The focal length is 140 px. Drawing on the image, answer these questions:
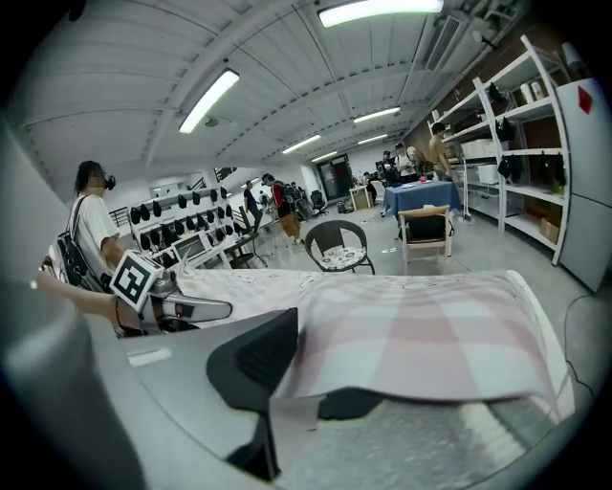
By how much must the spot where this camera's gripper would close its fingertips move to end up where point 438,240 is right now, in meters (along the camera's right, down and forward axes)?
(1.038, -0.051, 0.802)

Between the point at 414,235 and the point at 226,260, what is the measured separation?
6.908 ft

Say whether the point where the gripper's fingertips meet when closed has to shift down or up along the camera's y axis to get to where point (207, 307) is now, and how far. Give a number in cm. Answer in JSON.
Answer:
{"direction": "down", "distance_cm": 4.6}

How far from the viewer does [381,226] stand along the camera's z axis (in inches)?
107.49

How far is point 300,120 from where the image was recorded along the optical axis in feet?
9.48

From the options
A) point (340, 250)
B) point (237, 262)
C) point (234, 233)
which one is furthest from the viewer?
point (234, 233)

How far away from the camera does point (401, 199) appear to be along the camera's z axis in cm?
116.2

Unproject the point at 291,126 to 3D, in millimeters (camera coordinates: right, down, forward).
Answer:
(-401, -2880, 3108)

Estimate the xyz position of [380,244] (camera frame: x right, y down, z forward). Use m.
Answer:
(1.133, 0.062, 2.106)

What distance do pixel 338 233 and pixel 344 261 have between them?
0.36 m

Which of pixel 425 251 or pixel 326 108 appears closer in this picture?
pixel 425 251

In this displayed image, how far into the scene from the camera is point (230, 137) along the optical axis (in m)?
2.65

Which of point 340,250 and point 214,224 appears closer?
point 340,250

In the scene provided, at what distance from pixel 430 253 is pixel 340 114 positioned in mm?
3816

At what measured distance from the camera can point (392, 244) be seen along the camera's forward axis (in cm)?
195.4

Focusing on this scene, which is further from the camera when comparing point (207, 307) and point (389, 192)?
point (389, 192)

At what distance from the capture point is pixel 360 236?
1.25 meters

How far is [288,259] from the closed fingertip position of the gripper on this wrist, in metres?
2.53

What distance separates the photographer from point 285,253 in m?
2.95

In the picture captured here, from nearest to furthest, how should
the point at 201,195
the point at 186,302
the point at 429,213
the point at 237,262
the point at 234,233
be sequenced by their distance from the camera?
the point at 186,302 → the point at 429,213 → the point at 237,262 → the point at 201,195 → the point at 234,233

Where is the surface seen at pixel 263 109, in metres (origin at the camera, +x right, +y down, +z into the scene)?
(-0.825, -2.480, 2.128)

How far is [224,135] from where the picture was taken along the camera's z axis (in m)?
2.48

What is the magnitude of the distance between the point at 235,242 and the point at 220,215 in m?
1.14

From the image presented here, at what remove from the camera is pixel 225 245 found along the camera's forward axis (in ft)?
6.36

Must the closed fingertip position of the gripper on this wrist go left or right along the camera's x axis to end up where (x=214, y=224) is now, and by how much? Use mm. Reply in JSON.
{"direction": "left", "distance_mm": 1940}

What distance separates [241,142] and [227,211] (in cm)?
177.0

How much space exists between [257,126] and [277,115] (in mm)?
536
